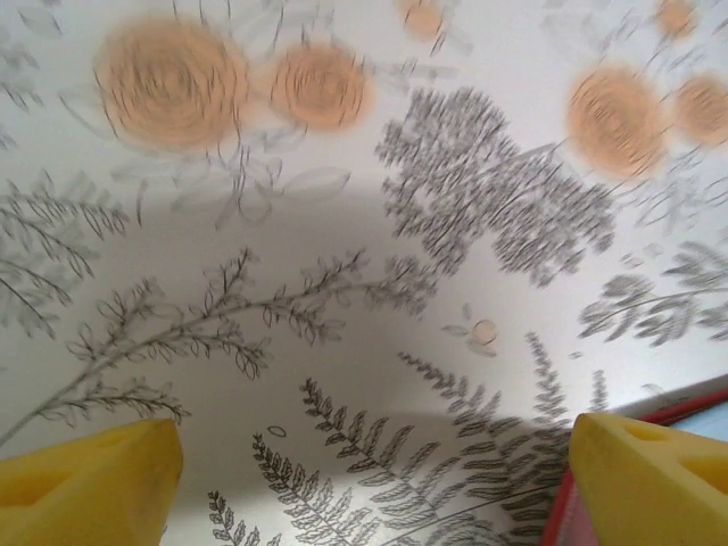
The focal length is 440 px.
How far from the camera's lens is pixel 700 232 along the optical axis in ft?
0.53

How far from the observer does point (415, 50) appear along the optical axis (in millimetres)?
142

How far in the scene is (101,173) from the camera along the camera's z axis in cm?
11.7

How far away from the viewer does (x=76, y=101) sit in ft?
0.39

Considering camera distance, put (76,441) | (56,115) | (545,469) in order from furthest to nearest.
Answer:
(545,469)
(56,115)
(76,441)

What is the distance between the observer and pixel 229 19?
0.423ft

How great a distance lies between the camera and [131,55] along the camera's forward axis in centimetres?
12.2

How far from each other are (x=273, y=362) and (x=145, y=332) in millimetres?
35

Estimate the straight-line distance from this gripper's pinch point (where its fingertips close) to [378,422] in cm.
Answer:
3.5

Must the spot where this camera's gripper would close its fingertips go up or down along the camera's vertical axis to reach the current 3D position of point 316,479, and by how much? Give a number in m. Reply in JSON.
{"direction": "down", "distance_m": 0.023}

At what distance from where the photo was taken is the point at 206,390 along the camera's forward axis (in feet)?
0.39

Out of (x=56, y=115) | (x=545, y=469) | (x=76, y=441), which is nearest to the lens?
(x=76, y=441)

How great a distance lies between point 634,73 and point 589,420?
0.14 m

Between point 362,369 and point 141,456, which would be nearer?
point 141,456

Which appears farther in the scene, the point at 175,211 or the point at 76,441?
the point at 175,211

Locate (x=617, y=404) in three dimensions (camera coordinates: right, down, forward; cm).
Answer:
(8.3, 4.3, 14.6)

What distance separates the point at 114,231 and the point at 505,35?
0.14 meters

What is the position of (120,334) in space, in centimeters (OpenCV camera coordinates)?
(-6.5, 1.6, 11.5)

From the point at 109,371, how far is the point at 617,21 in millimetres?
203

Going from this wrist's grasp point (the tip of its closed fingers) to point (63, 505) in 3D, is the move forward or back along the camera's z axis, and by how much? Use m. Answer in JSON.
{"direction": "back", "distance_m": 0.034}

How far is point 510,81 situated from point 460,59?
1.9cm

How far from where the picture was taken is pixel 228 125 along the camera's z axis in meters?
0.13

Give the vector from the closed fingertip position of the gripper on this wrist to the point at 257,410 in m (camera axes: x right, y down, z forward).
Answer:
(-0.032, 0.003, 0.027)

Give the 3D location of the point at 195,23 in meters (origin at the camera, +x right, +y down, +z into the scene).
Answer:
(-0.050, -0.072, 0.127)

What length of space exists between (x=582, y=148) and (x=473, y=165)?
0.04m

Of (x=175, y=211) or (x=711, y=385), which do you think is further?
(x=711, y=385)

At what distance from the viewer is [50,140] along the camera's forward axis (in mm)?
115
